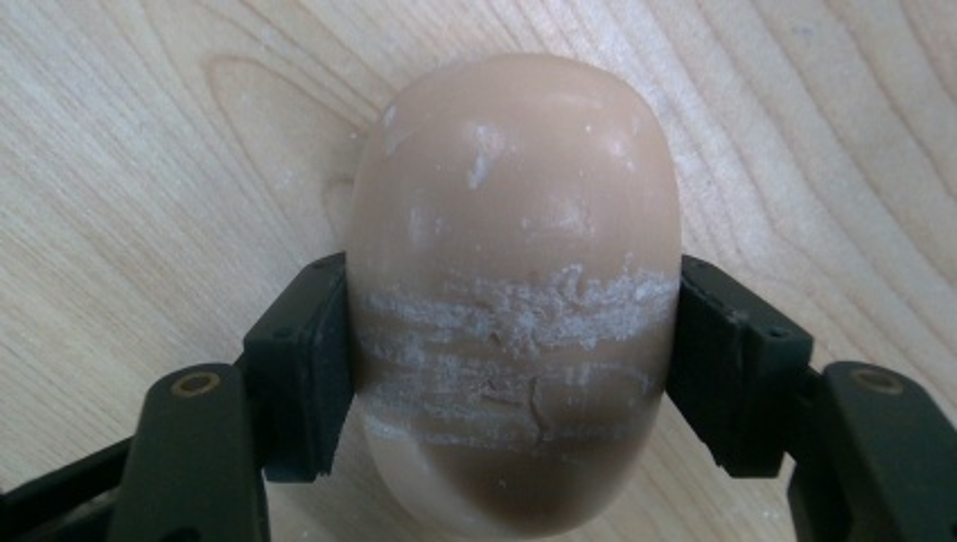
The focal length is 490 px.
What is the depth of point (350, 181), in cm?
9.6
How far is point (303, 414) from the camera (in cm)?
7.0
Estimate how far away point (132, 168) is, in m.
0.096
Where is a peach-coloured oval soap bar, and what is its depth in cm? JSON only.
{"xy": [513, 242], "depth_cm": 7.0}
